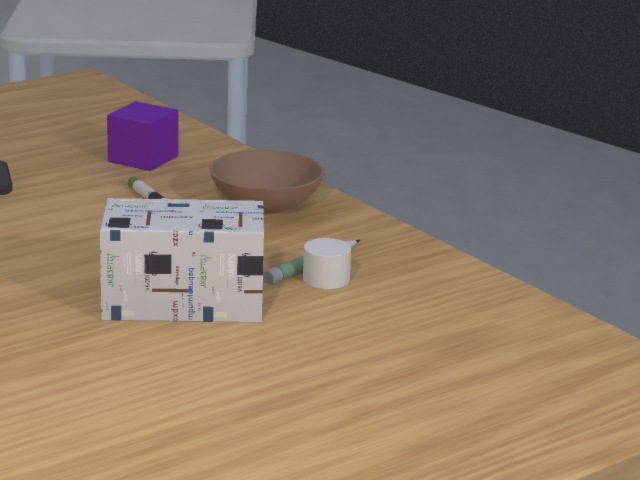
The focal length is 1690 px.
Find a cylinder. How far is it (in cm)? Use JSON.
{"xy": [326, 263], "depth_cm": 133.2}
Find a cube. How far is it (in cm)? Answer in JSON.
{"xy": [142, 135], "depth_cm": 156.5}
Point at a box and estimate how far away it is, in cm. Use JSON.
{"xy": [182, 260], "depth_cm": 125.7}
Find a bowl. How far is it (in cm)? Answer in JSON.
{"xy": [267, 176], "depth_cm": 153.8}
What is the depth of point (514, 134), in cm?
394.5
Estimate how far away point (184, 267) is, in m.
1.259
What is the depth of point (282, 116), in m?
4.009
